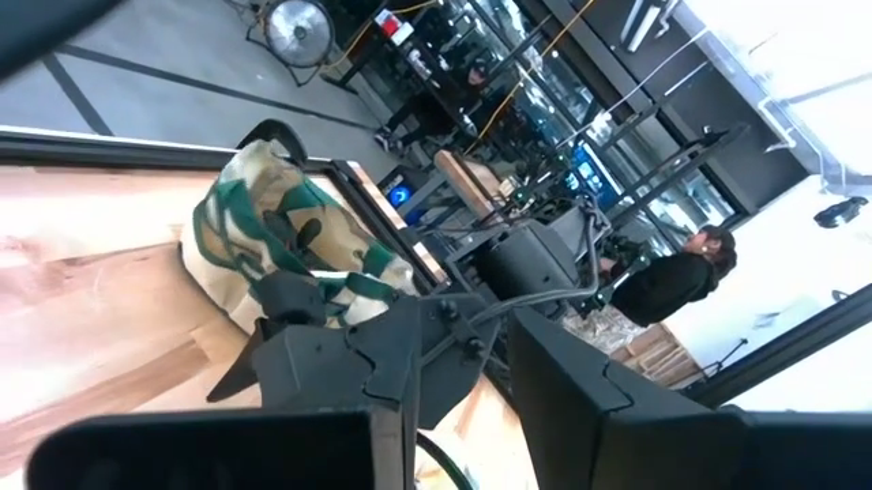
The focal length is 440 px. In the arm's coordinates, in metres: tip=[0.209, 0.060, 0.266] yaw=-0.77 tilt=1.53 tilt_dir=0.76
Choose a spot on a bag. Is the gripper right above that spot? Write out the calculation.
Bag: at (267, 226)
Spot straight below the gripper: below the image
Gap right in the image ≈ -0.055 m
Gap up in the image ≈ 0.263 m
Image right, in the arm's axes = (cos(yaw), sin(yaw)) = (cos(-0.77), sin(-0.77)) = (0.718, -0.696)
Image up, in the arm's axes = (-sin(yaw), cos(yaw)) = (0.696, 0.718)
Move = gap right × image right + gap up × image up = -0.055 × (0.718, -0.696) + 0.263 × (0.696, 0.718) = (0.144, 0.227) m
Goal = tip + move = (0.209, 0.060) + (0.144, 0.227) = (0.353, 0.287) m
Distance to move = √(0.144² + 0.227²) = 0.269 m
Lined up (within 0.02 m)? 0.269 ≥ 0.02, so no
